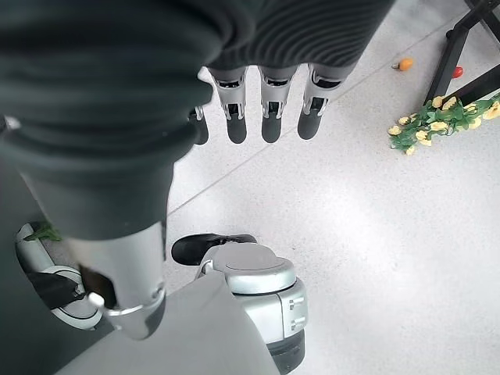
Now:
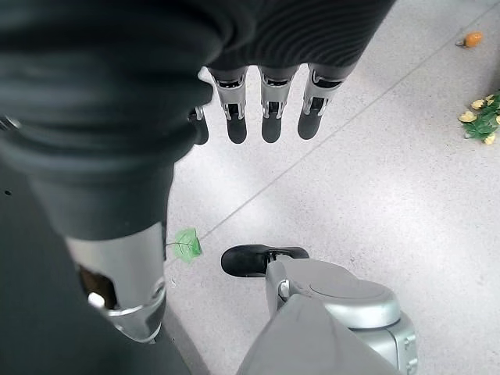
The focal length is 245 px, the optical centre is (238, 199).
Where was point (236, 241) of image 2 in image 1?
[188, 230]
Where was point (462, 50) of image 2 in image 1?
[396, 72]
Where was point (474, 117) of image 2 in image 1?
[399, 131]
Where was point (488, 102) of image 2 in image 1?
[411, 120]
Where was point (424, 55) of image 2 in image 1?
[365, 72]
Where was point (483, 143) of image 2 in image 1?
[404, 153]
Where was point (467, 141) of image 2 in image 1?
[392, 151]
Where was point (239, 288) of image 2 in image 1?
[190, 274]
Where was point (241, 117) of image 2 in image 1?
on the gripper
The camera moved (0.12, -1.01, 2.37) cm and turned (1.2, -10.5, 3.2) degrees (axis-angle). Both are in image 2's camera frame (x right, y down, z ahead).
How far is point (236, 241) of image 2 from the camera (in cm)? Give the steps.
Match in image 1: (188, 230)
Lens distortion: small
Corrected for the turn = (188, 230) rotated by (-1.2, 10.5, -3.2) degrees = (235, 236)
Parallax in y = 236 - 241 = -5 px, too small to triangulate
Depth ≈ 56.5 cm
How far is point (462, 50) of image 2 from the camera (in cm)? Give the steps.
Match in image 1: (396, 72)
Lens distortion: small
Corrected for the turn = (396, 72) rotated by (-1.2, 10.5, -3.2) degrees = (458, 49)
Parallax in x = 458 - 462 = -4 px, too small to triangulate
Depth ≈ 55.5 cm
